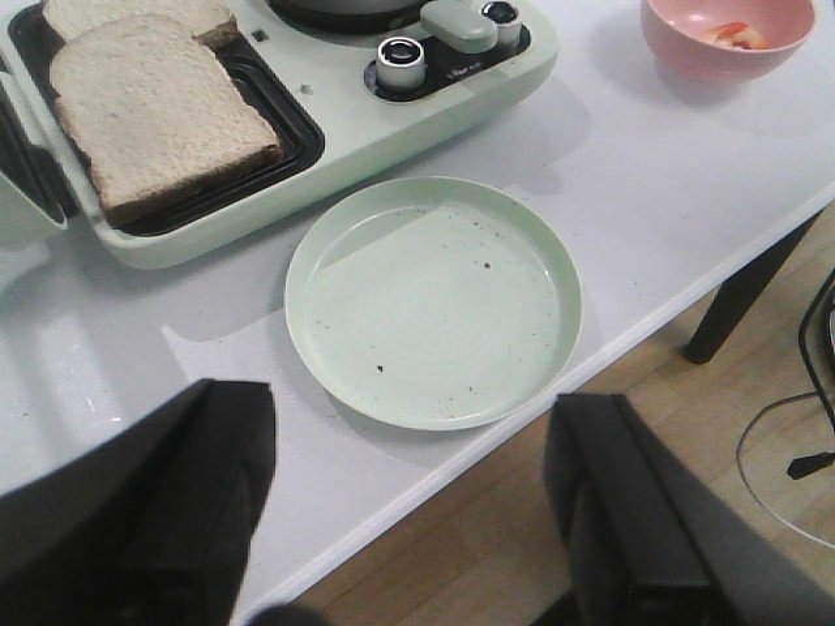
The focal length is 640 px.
**Question:** If the camera pans steadily, which direction, left or right, makes the pink bowl at (668, 31) drop out of view soonest?
a. left b. right
**Answer:** a.

**Question:** Suppose the pink bowl at (668, 31) moved straight down the image without any sideways drift. Would it end up in the left half of the frame?
a. yes b. no
**Answer:** b.

